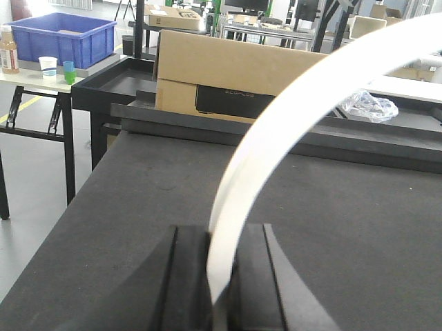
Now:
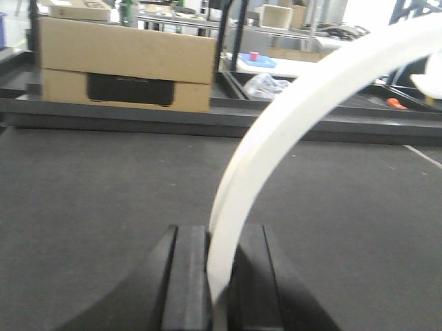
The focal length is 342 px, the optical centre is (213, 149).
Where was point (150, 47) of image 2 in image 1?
[262, 62]
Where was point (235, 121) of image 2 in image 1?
[343, 143]
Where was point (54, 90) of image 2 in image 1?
[166, 100]
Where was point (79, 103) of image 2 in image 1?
[188, 114]
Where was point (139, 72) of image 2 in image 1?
[248, 87]
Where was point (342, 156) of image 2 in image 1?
out of view
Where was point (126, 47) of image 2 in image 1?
[238, 61]
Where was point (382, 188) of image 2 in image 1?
out of view
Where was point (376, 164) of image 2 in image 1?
out of view
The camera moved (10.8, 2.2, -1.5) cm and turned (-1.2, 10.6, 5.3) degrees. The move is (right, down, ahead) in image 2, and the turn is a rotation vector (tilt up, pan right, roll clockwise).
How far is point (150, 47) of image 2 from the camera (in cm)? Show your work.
Match in image 1: (262, 62)
Lens distortion: small
With the camera's turn undone = (262, 62) rotated by (1.2, -10.6, -5.3) degrees = (190, 54)
Parallax in x = 190 - 150 = 40 px
Pixels from centre = 190 - 213 = -23 px
Depth = (focal length * move right - pixels from centre * move ahead) / parallax = (342 * 10.8 - (-23) * (-1.5)) / 40 = (3693.6 - 34.5) / 40 = 3659.1 / 40 = 91.5 cm
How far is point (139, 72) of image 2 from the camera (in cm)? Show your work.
Match in image 1: (248, 87)
Lens distortion: small
With the camera's turn undone = (248, 87) rotated by (1.2, -10.6, -5.3) degrees = (178, 80)
Parallax in x = 178 - 139 = 39 px
Pixels from centre = 178 - 213 = -35 px
Depth = (focal length * move right - pixels from centre * move ahead) / parallax = (342 * 10.8 - (-35) * (-1.5)) / 39 = (3693.6 - 52.5) / 39 = 3641.1 / 39 = 93.4 cm
